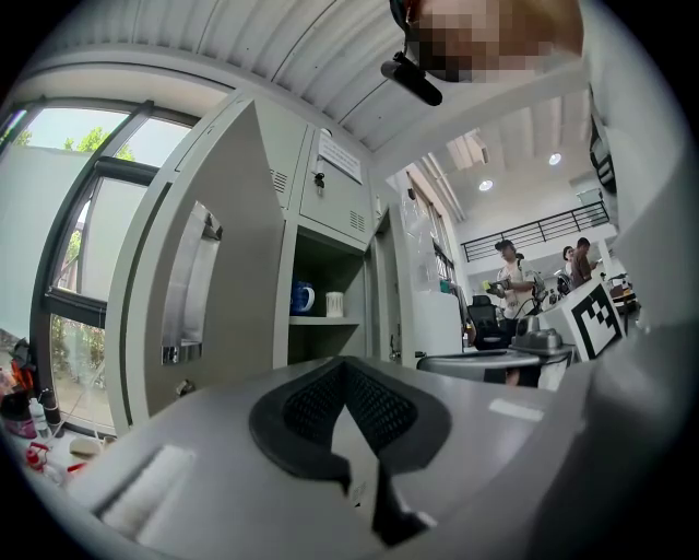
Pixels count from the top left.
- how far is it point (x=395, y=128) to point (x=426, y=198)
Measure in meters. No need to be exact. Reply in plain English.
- A string stretched from point (x=395, y=128) to point (x=426, y=198) would measure 4.1 m.
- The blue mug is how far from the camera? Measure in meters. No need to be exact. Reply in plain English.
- The estimated depth of the blue mug from the camera is 0.4 m.
